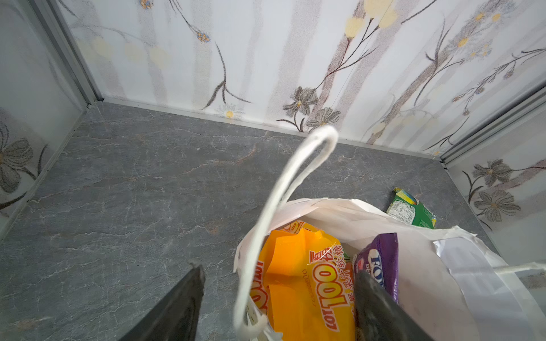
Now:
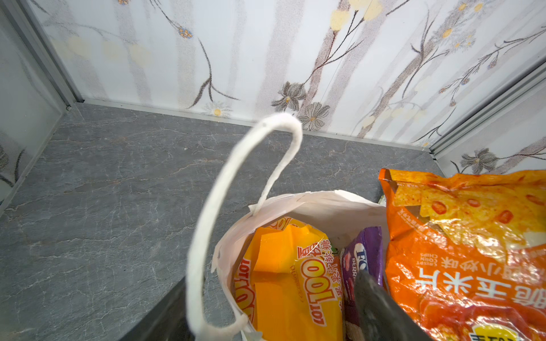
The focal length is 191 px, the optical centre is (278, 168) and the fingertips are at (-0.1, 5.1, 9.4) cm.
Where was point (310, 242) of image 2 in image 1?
[322, 247]
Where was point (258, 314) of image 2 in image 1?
[273, 315]
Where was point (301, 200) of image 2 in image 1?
[315, 205]
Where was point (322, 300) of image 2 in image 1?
[334, 305]
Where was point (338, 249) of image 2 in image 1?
[349, 255]
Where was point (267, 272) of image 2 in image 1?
[280, 275]
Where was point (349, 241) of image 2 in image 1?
[361, 247]
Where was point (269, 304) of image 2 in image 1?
[283, 306]
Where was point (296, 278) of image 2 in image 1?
[308, 282]
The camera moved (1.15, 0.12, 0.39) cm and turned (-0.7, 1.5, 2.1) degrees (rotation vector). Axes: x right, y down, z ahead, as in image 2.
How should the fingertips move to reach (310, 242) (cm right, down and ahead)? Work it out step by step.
In image 1: (322, 247)
Lens distortion: small
With the camera's turn undone = (322, 247) rotated by (0.7, -1.5, -2.1) degrees = (319, 242)
Parallax in x = 319 - 310 = 9 px, too small to triangulate
Estimated depth ≈ 21.1 cm
Right of the camera ≈ 3.5 cm
Down from the camera ≈ 7.7 cm
From the fingertips = (right, down, depth) - fingertips = (3.5, 7.7, 21.1) - (-0.1, 5.1, 9.4) = (3.6, 2.6, 11.7) cm
Between the fingers? no
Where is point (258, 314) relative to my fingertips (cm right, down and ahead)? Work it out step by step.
In image 1: (273, 315)
Lens distortion: small
With the camera's turn undone = (273, 315) rotated by (0.7, -1.5, -2.1) degrees = (273, 312)
Parallax in x = 273 - 258 = 15 px
Pixels from centre = 273 - 278 = -5 px
Depth = (focal length × move right - pixels from centre × move ahead) / parallax = (191 × 1.15 - (-5) × 0.39) / 15 = (219.65 - (-1.95)) / 15 = 221.6 / 15 = 14.8 cm
Right of the camera ≈ -1.6 cm
Down from the camera ≈ 10.6 cm
From the fingertips = (right, down, depth) - fingertips = (-1.6, 10.6, 14.8) - (-0.1, 5.1, 9.4) = (-1.5, 5.5, 5.4) cm
Between the fingers? no
